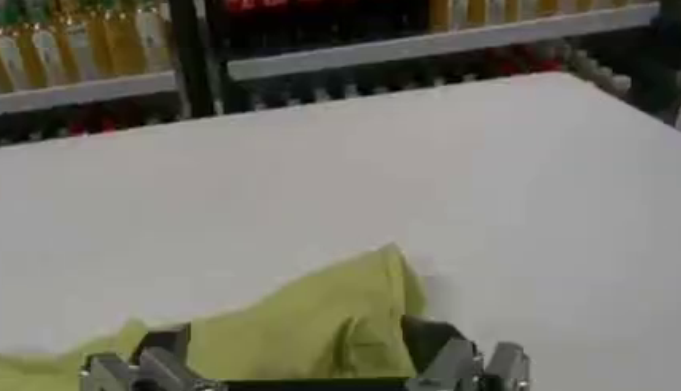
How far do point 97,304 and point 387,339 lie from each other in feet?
0.655

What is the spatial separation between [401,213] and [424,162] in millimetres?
89

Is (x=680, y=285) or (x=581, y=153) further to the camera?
(x=581, y=153)

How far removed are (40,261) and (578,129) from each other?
1.621ft

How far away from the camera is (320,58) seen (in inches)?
43.59

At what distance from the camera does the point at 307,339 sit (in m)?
0.279

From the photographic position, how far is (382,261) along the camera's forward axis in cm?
32.4

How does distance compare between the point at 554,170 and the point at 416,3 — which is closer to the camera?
the point at 554,170

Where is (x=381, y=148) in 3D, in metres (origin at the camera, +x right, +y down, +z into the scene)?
(0.038, -0.045, 0.525)

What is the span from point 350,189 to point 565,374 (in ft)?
0.757

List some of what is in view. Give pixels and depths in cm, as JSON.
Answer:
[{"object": "cloth", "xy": [252, 328], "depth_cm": 29.1}]

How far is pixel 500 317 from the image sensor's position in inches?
12.30

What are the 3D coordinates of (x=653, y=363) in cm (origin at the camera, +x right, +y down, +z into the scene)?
(15.7, 8.5, 27.7)

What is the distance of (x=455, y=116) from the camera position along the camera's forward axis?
1.906ft

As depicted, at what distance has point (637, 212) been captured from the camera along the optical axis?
40.1 centimetres

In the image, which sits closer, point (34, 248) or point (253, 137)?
point (34, 248)

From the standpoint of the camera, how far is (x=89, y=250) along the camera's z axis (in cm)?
39.8

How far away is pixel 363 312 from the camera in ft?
0.955
